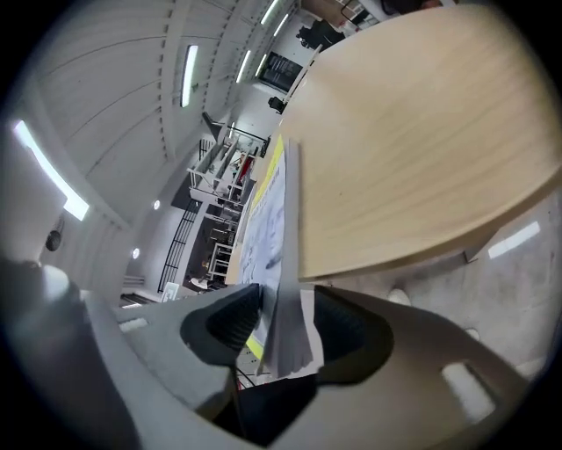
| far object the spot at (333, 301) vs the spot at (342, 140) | the spot at (342, 140) |
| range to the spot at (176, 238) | 6.09 meters |
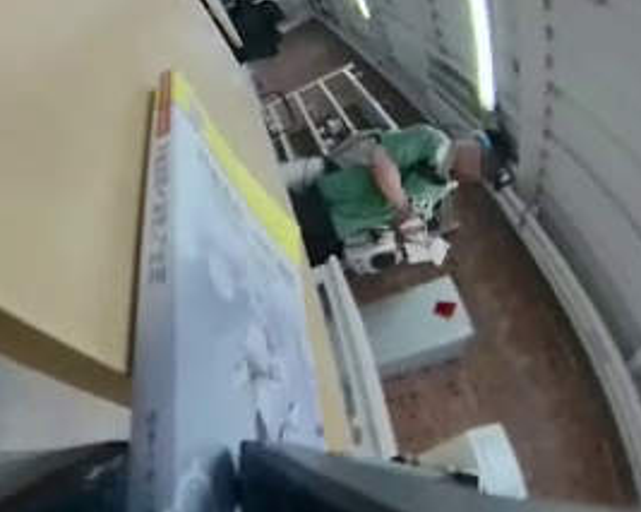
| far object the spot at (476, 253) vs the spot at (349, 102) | the spot at (349, 102) |
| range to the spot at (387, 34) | 5.31 meters |
